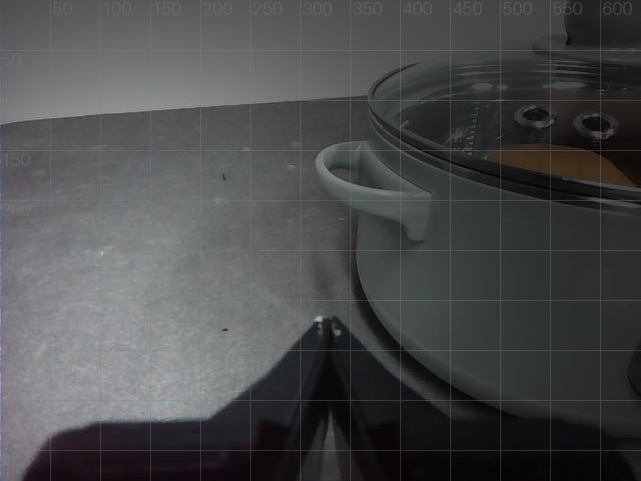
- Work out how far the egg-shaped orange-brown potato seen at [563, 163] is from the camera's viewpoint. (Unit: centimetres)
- approx. 26.7 cm
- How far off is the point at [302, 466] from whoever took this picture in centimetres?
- approx. 8.8 cm
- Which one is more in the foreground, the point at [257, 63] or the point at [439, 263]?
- the point at [439, 263]
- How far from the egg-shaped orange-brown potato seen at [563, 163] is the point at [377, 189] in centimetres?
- approx. 12.8 cm
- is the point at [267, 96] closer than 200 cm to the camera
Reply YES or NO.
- YES
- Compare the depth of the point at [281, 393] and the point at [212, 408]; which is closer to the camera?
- the point at [281, 393]
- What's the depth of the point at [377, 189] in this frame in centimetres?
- approx. 21.3 cm
